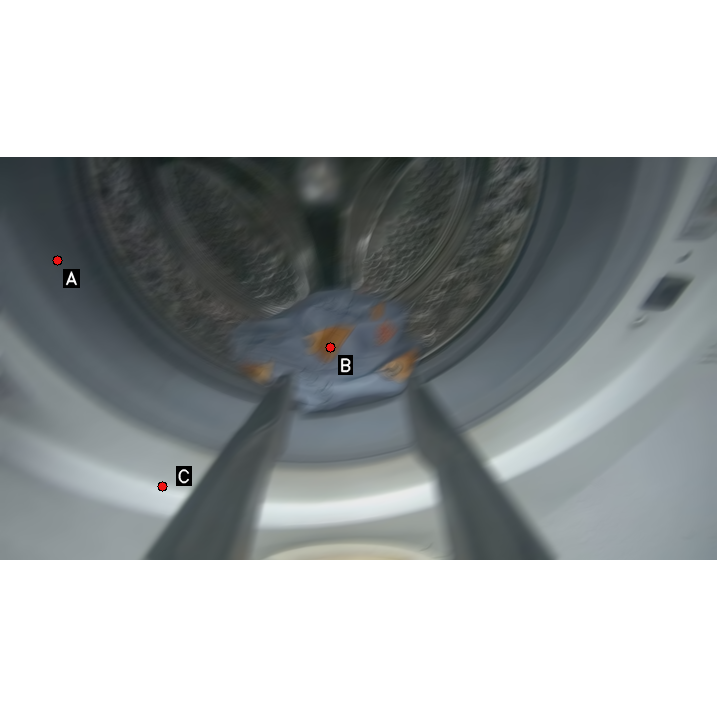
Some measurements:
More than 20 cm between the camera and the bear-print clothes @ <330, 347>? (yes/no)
Yes.
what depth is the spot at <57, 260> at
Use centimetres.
About 13.1 cm.
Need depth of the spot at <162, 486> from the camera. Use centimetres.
About 22.8 cm.
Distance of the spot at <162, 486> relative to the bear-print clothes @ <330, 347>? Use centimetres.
About 18.7 cm.
